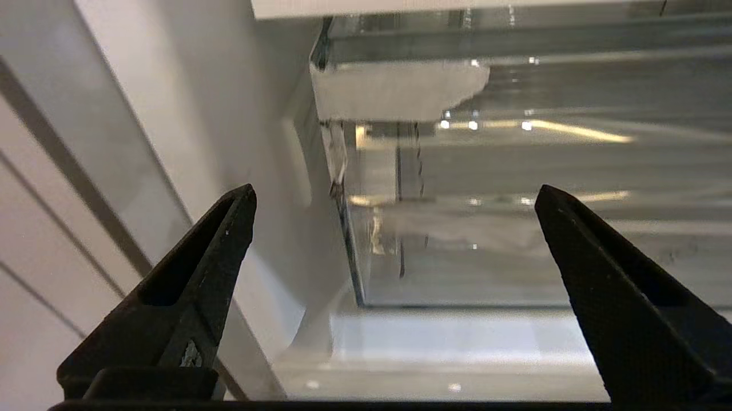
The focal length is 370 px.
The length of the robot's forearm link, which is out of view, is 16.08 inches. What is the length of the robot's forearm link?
16.08 inches

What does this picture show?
Two black gripper fingers reach toward clear, glass-like panels inside a white compartment that looks like the inside of a fridge.

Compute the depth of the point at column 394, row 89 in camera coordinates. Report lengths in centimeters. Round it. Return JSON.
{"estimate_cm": 12}

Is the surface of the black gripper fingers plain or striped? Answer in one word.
Plain

